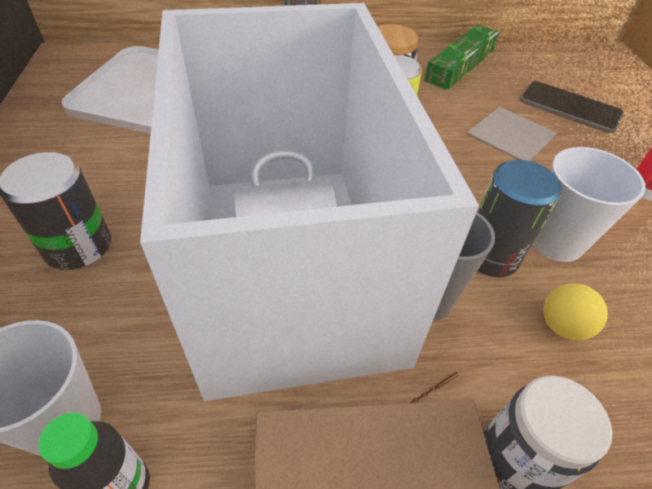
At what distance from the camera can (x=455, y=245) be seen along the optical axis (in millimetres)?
312

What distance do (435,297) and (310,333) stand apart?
0.332ft

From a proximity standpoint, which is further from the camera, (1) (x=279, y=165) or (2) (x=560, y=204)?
(1) (x=279, y=165)

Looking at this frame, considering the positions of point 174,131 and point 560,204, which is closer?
point 174,131

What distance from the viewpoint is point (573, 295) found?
0.449 m

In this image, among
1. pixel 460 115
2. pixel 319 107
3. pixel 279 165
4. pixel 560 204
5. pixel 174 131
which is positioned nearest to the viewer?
pixel 174 131

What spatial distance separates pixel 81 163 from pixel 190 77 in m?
0.243

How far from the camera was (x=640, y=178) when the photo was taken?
1.595ft

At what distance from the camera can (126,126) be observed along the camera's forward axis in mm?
681

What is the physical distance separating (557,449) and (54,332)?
377 mm

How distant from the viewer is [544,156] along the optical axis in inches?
26.71

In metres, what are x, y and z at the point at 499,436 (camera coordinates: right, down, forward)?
(0.133, 0.147, 0.356)

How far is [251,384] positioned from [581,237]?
381mm

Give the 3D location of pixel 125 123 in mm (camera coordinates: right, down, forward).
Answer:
(-292, -177, 676)

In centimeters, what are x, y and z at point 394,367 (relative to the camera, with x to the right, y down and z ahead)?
(6.6, 11.8, 44.4)

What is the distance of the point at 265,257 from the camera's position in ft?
0.935

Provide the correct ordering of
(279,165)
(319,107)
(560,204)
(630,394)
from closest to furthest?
(630,394) → (560,204) → (319,107) → (279,165)

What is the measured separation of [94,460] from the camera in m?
0.296

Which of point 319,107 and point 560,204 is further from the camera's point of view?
point 319,107

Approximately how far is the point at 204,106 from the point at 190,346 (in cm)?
29.0

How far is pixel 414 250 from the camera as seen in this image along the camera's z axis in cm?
30.8

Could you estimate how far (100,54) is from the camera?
32.37 inches

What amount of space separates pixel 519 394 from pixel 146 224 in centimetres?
28.8
